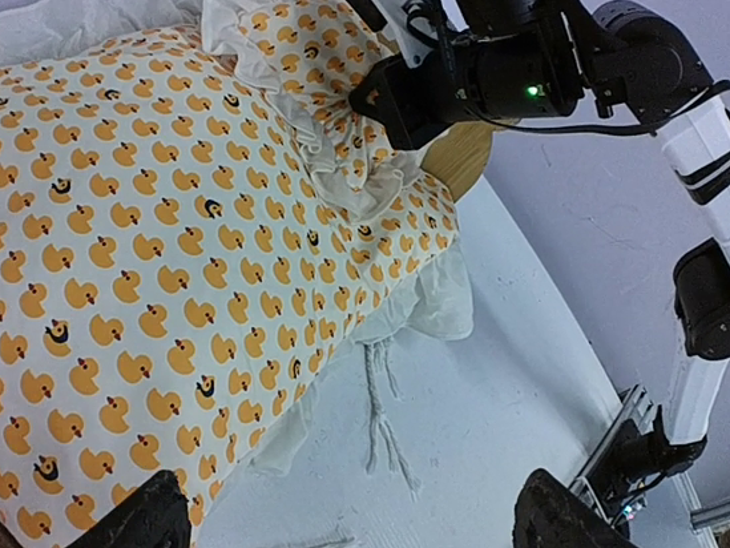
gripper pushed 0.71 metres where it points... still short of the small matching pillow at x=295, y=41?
No.
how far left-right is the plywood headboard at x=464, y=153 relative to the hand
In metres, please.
0.113 metres to the right.
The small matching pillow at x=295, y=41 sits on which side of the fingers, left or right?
Left.
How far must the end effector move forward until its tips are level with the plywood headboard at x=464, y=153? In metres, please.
0.400 metres.
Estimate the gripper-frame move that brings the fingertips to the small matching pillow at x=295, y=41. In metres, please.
0.046 metres to the left, 0.107 metres up, 0.307 metres forward.
